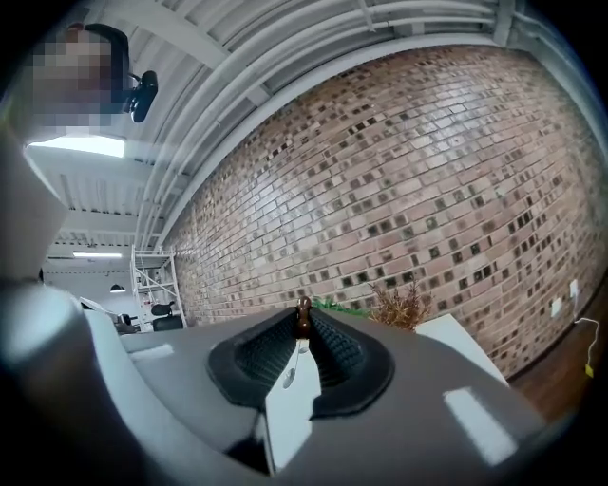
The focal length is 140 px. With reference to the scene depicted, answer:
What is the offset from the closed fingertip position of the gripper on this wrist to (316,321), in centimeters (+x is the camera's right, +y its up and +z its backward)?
(1.5, 0.0, 2.3)

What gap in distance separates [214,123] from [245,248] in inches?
44.89

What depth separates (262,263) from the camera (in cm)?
88.5

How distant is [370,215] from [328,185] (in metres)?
0.261

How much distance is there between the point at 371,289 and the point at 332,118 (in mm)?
970

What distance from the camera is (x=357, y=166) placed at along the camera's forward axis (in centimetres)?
64.0

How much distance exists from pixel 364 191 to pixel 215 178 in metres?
1.374

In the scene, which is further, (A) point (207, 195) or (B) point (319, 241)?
(A) point (207, 195)

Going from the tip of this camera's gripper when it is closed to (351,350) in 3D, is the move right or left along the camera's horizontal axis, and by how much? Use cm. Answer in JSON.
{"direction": "right", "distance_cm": 2.8}

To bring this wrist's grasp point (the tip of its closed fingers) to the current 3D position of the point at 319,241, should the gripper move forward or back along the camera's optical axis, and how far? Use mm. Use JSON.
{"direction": "forward", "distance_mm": 611}

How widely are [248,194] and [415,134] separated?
1077 mm

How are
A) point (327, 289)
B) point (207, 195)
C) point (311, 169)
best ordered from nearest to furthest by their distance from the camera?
point (327, 289) < point (311, 169) < point (207, 195)

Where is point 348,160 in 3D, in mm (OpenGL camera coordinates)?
(223, 396, -662)

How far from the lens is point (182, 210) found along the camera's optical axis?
1.661 meters

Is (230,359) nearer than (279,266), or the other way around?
(230,359)

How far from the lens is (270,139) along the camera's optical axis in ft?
3.029

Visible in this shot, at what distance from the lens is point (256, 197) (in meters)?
0.937

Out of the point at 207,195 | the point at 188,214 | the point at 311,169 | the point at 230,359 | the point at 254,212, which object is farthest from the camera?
the point at 188,214

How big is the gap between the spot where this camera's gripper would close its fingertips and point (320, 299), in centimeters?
65.2

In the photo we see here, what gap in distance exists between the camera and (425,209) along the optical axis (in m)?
0.499

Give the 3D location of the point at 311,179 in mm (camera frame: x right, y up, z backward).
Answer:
(38, 324, -755)

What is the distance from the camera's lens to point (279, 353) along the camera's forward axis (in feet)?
0.243

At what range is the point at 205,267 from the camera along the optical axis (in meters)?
1.240

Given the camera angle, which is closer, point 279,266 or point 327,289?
point 327,289

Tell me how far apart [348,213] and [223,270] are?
41.03 inches

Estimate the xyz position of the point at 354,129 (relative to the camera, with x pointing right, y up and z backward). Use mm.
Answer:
(275, 593, -647)

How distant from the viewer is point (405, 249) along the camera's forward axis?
1.757 feet
